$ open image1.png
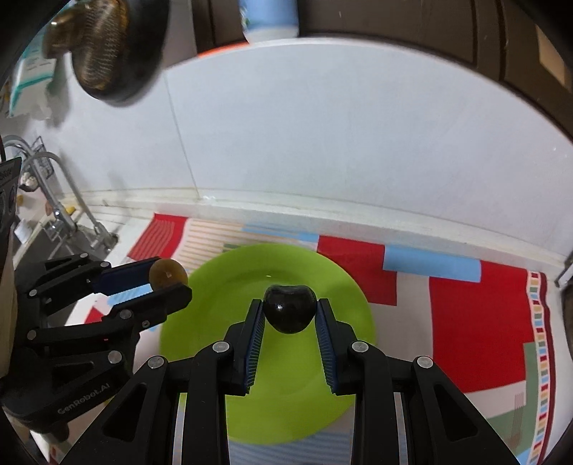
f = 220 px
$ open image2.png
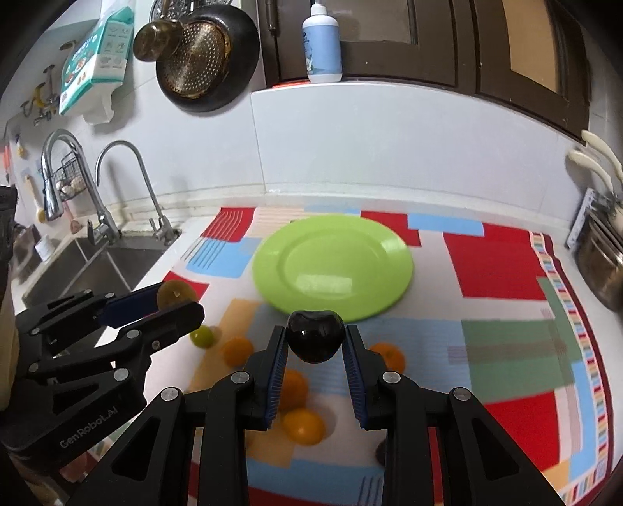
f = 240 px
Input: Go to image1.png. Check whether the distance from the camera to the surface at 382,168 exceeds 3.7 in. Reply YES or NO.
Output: YES
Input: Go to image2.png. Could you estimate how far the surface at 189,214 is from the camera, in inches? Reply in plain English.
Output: I'd say 20.3 in.
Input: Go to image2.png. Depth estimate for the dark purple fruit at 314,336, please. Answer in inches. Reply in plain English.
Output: About 4.1 in.
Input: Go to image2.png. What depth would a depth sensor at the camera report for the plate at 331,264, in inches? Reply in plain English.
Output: The plate at 331,264 sits about 13.4 in away.
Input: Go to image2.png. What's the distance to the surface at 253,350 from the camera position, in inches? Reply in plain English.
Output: About 9.1 in from the camera.
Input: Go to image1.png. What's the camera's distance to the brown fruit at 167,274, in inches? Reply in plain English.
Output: Around 5.0 in.
